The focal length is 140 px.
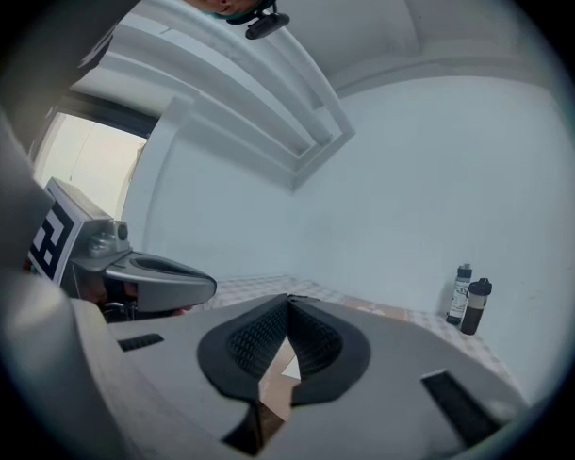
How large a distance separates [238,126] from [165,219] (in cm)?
72.8

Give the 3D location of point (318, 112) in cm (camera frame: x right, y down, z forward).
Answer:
(30.9, -117.3, 115.3)

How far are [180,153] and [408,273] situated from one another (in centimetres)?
131.4

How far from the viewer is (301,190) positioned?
115.3cm

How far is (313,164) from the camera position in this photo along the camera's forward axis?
3.625 feet

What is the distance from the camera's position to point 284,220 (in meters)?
1.131

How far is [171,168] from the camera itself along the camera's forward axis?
1.769 ft

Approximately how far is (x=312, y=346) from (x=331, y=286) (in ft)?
2.875

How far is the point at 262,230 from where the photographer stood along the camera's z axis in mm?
976

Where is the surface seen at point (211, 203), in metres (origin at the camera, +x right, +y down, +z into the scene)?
(-0.416, -0.146, 0.715)

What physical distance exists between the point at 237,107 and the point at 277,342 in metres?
1.167

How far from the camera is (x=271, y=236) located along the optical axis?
40.78 inches

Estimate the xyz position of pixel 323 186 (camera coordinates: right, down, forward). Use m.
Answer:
(0.271, -0.326, 1.010)

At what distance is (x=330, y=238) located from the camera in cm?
91.7

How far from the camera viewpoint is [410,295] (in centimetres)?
55.1

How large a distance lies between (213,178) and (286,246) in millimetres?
729

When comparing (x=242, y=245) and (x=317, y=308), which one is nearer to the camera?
(x=317, y=308)

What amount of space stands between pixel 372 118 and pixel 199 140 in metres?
1.187

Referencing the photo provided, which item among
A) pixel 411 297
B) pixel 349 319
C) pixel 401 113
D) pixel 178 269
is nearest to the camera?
pixel 349 319

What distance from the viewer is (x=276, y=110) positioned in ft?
2.704

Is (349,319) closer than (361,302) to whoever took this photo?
Yes

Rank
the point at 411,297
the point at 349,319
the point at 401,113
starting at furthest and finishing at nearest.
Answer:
the point at 401,113 > the point at 411,297 > the point at 349,319

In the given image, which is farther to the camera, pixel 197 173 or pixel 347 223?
pixel 347 223
